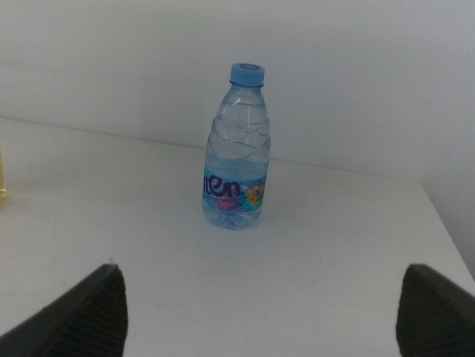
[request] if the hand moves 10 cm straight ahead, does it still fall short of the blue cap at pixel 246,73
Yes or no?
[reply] yes
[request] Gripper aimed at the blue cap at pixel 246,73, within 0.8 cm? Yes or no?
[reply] no
